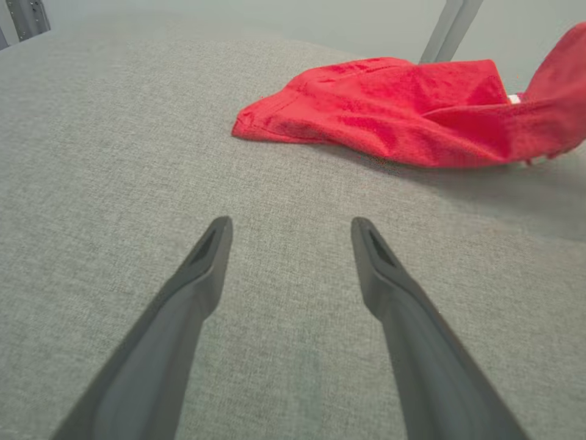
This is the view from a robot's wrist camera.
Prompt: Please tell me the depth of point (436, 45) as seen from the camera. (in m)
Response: 0.645 m

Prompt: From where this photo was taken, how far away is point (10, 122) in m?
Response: 0.174 m

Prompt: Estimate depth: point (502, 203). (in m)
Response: 0.211 m

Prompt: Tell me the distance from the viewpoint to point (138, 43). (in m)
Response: 0.273 m

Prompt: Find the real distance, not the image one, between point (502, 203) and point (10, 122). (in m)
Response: 0.330 m

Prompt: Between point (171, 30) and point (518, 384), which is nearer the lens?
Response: point (518, 384)

